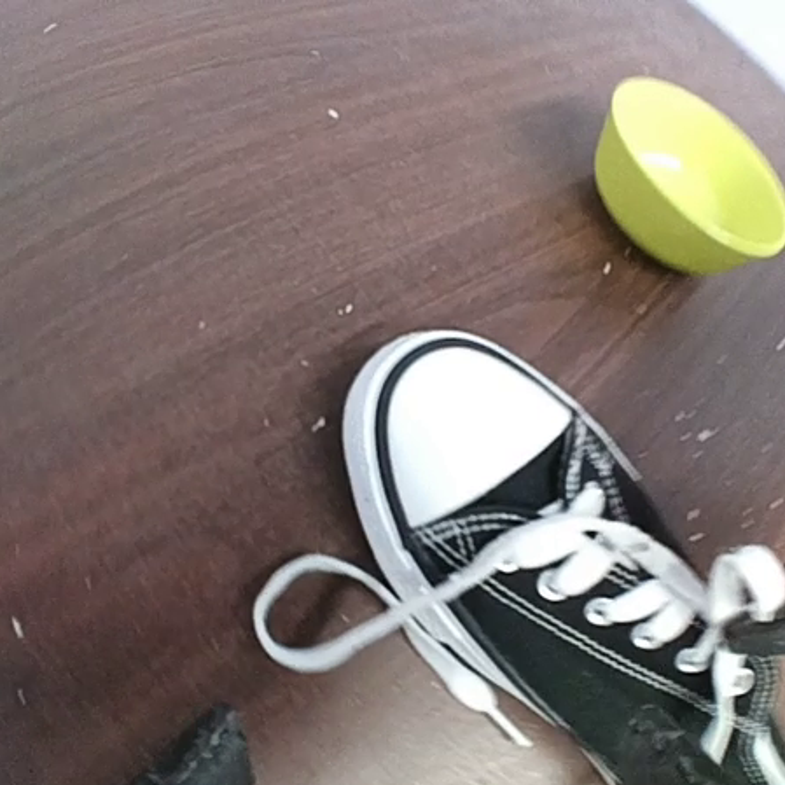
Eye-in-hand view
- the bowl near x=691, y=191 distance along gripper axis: 265 millimeters
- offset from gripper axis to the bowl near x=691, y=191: 146 millimeters to the right, 93 millimeters up
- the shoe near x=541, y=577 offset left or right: 30 millimeters to the right
